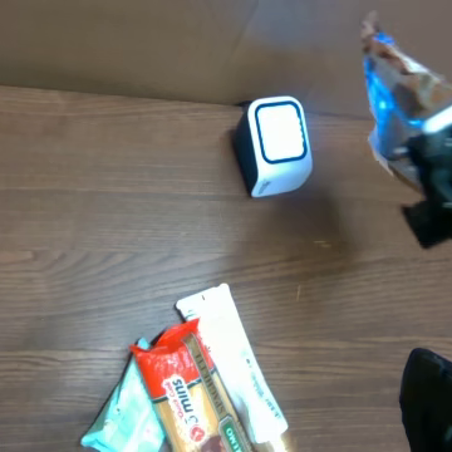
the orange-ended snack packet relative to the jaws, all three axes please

right 14 millimeters; down 306 millimeters; forward 246 millimeters

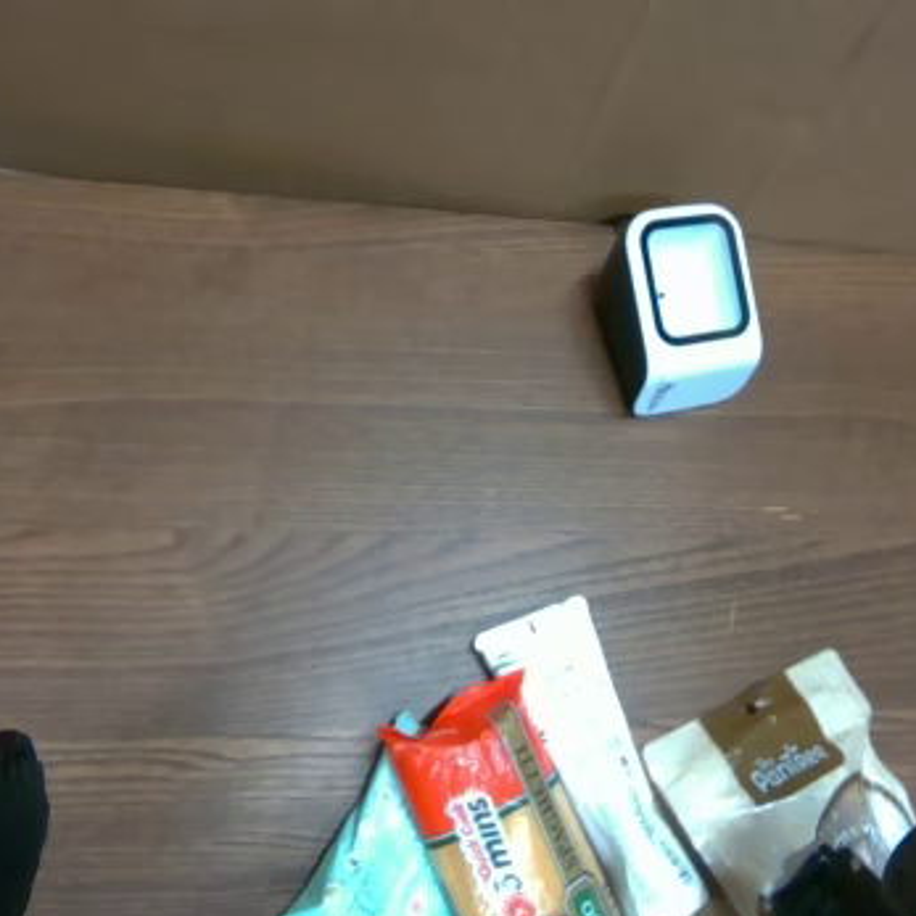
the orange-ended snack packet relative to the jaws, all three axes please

right 15 millimeters; down 307 millimeters; forward 247 millimeters

